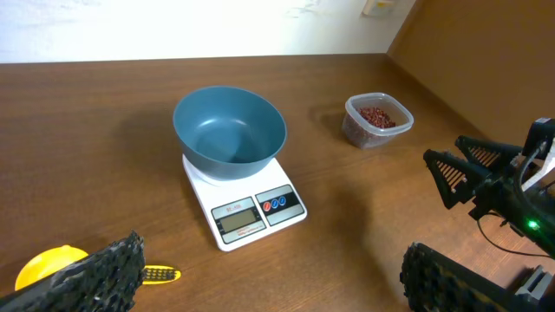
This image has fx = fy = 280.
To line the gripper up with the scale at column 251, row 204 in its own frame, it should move 4.0 cm to the left and 18.4 cm down.
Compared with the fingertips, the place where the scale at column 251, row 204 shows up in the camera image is higher.
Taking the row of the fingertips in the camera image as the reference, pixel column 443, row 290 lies below it.
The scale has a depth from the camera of 43.1 cm.
